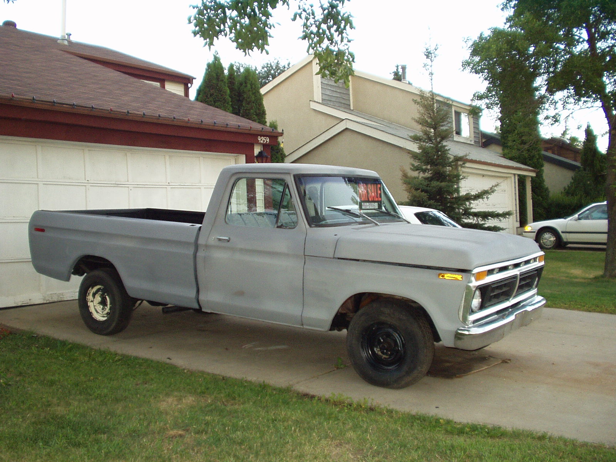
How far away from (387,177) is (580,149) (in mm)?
24125

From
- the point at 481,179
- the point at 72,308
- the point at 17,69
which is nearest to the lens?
the point at 72,308

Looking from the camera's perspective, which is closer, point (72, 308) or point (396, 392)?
point (396, 392)

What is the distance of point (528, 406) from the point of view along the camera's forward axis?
4.76m

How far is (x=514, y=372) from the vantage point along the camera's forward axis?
18.8 ft

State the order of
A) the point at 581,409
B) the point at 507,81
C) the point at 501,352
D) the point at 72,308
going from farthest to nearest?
the point at 507,81 > the point at 72,308 > the point at 501,352 > the point at 581,409

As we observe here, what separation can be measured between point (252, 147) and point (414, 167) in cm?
472

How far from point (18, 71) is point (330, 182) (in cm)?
751

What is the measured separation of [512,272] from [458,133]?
70.5 ft

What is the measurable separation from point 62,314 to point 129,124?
348cm

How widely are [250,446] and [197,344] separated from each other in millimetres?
3166

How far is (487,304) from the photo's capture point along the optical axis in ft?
16.2

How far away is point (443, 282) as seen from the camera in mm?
4707

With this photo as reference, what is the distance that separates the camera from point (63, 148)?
9383 millimetres

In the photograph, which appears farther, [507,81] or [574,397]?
[507,81]

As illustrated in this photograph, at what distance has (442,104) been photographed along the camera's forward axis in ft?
49.9

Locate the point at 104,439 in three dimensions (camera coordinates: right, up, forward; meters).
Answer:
(-1.38, -1.41, 3.90)

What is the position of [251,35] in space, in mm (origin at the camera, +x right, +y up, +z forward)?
(-835, 2869, 8484)

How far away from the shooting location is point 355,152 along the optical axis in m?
19.0

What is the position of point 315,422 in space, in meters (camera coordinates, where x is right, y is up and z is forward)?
(0.06, -1.41, 4.25)

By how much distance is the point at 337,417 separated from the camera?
4391mm

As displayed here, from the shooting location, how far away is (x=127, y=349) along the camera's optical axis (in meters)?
6.52

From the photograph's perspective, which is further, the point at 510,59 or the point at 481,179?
the point at 481,179
